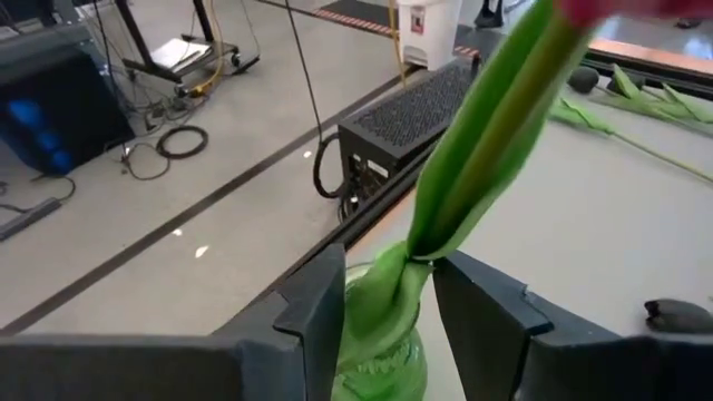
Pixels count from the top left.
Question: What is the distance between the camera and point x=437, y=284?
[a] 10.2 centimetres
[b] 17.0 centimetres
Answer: a

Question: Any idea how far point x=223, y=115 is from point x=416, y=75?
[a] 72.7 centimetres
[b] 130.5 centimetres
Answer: b

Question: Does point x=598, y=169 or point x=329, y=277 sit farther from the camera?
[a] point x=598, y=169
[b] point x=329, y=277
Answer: a

